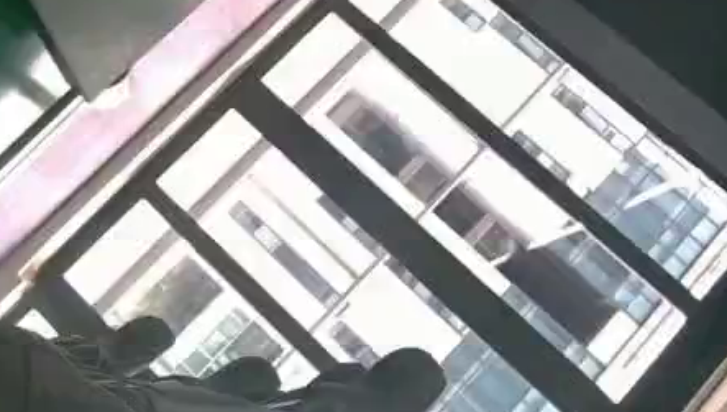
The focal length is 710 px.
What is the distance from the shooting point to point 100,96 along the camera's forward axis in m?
0.697

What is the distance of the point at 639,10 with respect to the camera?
14.51 inches

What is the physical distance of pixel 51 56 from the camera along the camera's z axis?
2.003 feet

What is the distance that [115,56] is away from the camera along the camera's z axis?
0.660 m

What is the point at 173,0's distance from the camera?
67.1cm

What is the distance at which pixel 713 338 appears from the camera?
1317mm

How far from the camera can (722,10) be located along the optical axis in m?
0.370

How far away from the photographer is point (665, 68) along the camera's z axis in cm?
36.3

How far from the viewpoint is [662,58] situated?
364 mm
